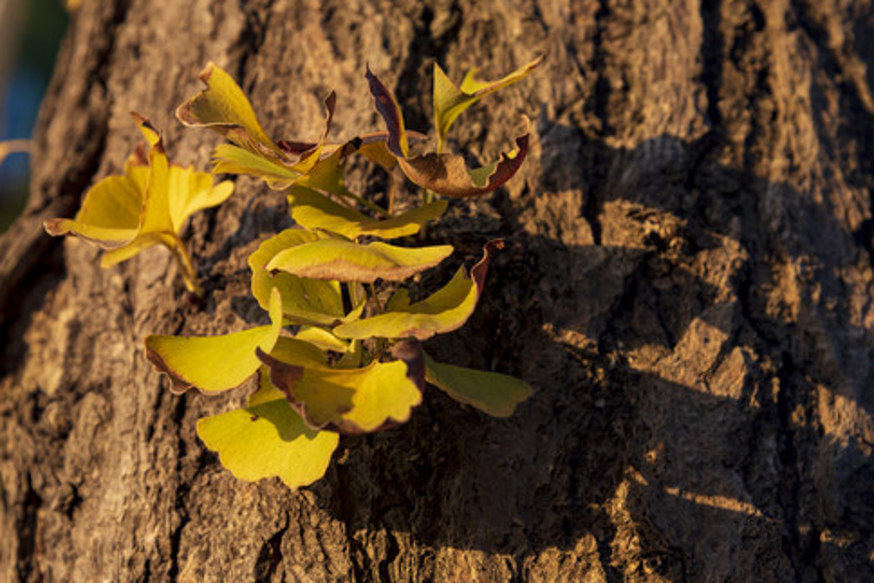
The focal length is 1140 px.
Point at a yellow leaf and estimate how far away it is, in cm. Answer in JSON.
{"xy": [143, 206], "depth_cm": 38.1}
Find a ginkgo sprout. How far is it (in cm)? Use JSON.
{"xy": [315, 278], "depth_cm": 35.6}
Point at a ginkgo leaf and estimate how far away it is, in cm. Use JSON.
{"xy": [356, 260], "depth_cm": 33.6}
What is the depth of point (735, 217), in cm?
45.2
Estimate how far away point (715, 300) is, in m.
0.431
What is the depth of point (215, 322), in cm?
43.2
